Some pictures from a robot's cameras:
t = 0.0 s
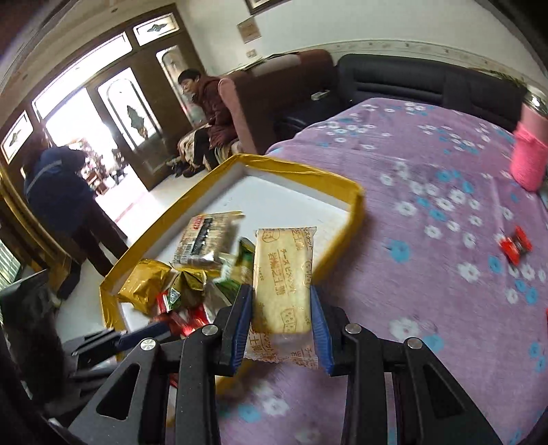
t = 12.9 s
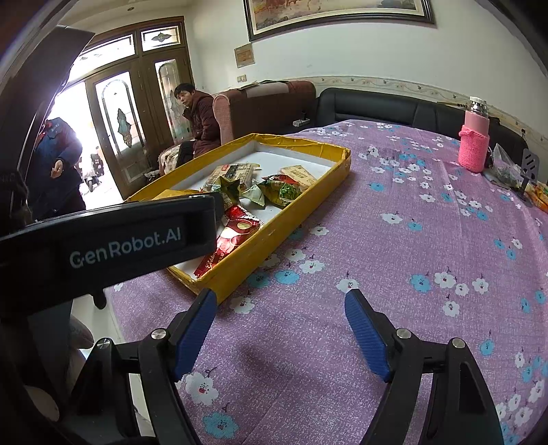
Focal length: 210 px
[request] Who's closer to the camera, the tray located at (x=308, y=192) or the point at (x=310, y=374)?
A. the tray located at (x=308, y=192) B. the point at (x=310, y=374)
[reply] B. the point at (x=310, y=374)
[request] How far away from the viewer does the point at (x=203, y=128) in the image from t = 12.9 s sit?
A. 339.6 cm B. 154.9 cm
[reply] B. 154.9 cm
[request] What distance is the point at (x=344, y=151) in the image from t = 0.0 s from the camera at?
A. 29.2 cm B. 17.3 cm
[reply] A. 29.2 cm
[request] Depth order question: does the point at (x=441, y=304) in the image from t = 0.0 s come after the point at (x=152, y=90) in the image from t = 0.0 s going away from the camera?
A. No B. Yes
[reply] A. No
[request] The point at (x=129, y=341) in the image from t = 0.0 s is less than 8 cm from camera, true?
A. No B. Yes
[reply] A. No
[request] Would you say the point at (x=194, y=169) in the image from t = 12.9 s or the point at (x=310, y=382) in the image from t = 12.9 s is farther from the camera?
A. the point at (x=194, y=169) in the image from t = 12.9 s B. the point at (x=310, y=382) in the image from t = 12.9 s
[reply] A. the point at (x=194, y=169) in the image from t = 12.9 s
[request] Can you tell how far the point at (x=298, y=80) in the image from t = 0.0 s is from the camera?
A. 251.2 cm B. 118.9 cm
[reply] B. 118.9 cm
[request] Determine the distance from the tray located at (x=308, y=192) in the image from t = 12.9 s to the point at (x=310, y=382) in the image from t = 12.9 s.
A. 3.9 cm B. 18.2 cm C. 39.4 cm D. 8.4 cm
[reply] B. 18.2 cm
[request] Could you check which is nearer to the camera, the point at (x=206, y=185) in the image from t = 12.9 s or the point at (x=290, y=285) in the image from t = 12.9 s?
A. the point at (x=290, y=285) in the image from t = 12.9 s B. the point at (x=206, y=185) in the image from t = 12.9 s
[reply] A. the point at (x=290, y=285) in the image from t = 12.9 s
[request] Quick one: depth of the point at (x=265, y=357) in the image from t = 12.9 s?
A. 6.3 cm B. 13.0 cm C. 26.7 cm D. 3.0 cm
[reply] B. 13.0 cm
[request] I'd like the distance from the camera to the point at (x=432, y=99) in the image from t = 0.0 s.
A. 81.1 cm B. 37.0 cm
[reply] A. 81.1 cm
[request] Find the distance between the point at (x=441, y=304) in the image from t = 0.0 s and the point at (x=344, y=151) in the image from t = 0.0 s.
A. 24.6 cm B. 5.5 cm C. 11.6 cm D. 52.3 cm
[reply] A. 24.6 cm
